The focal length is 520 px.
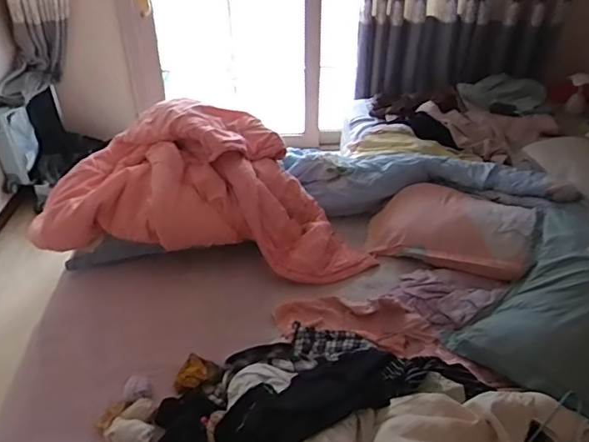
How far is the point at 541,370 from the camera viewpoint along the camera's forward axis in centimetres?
128.4

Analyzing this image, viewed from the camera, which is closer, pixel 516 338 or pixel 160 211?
pixel 516 338

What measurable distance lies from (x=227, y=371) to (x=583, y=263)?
3.224 feet

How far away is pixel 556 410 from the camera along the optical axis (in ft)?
3.839

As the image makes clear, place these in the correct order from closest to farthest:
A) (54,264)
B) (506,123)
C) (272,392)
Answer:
(272,392) < (54,264) < (506,123)

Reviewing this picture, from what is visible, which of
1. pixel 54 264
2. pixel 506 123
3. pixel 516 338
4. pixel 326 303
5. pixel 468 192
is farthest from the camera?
pixel 506 123

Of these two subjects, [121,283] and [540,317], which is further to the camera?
[121,283]

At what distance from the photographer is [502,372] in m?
1.300

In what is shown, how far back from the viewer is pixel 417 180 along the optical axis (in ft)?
6.147

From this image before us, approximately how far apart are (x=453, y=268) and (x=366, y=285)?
282 mm

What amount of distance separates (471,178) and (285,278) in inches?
31.59

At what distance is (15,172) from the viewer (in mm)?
2649

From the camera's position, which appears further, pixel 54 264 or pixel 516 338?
pixel 54 264

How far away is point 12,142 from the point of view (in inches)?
103.57

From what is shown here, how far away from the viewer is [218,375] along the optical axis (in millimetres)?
1289

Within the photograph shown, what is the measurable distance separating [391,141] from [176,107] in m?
0.925

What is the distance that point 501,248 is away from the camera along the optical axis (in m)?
1.611

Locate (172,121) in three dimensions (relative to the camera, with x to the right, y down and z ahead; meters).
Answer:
(-0.392, -0.320, 1.699)

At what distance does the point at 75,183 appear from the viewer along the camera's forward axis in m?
1.647

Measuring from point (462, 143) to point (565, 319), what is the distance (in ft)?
3.952

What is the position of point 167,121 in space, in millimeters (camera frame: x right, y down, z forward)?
(-411, -322, 1710)

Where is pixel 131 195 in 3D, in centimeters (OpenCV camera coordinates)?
(-48.0, -7.5, 156.4)

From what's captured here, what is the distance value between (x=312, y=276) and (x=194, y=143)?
563mm
